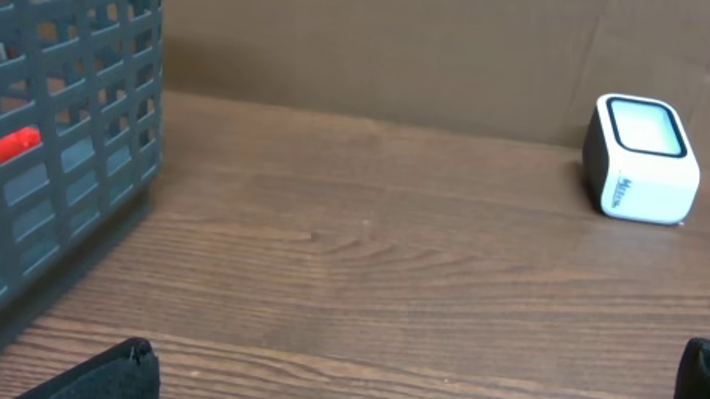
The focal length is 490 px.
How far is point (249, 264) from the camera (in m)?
0.366
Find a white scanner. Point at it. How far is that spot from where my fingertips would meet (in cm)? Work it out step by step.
Where the fingertips would meet: pixel (404, 367), depth ~ 9.5 cm
White scanner: pixel (644, 163), depth ~ 46.8 cm
Ahead = object depth - fingertip depth = 46.8 - 9.5 = 37.3 cm
Right of the fingertips ~ 22.4 cm
Down from the fingertips ~ -6.2 cm
Distance = sqrt(ahead**2 + right**2 + down**2) = sqrt(37.3**2 + 22.4**2 + (-6.2)**2) = 43.9 cm
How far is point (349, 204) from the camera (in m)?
0.452
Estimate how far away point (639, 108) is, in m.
0.522
